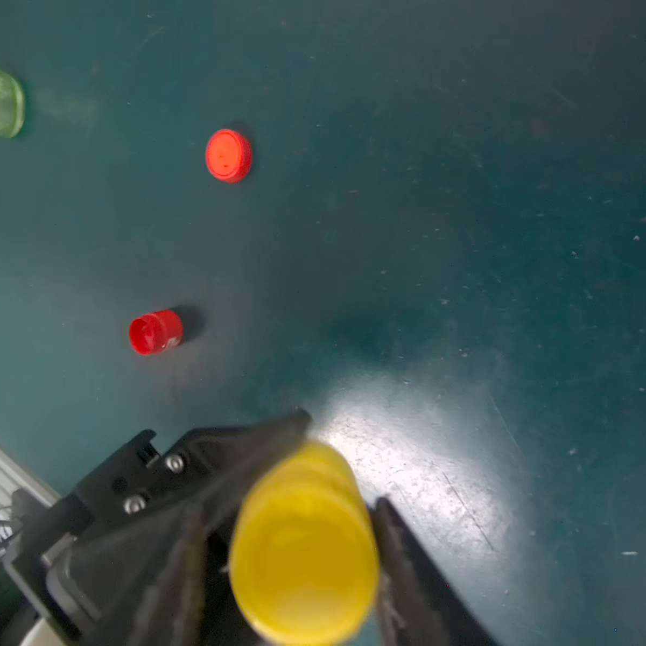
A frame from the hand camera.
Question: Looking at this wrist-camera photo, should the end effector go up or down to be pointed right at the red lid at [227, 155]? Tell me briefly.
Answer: Up, as the camera sees it.

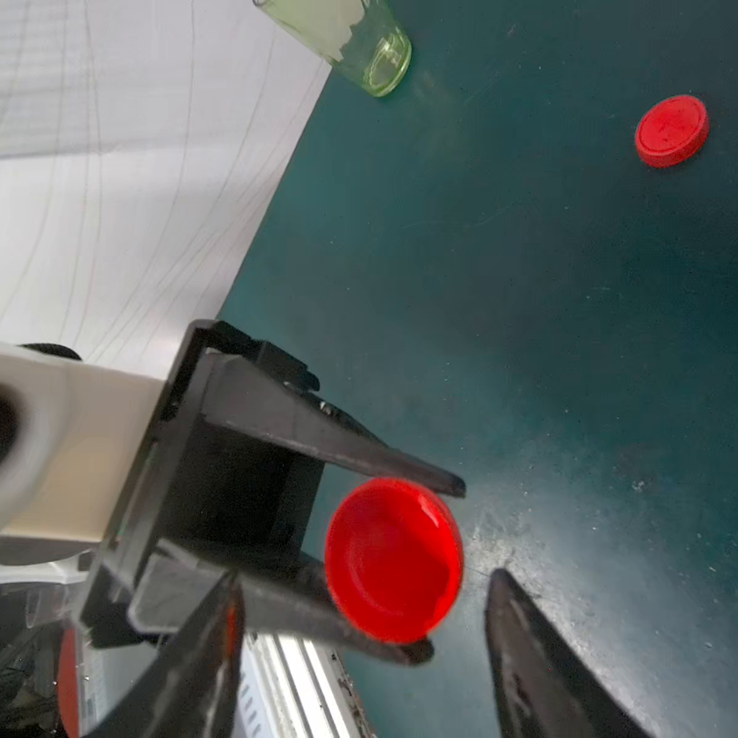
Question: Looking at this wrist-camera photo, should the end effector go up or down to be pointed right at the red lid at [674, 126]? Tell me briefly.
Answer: Up, as the camera sees it.

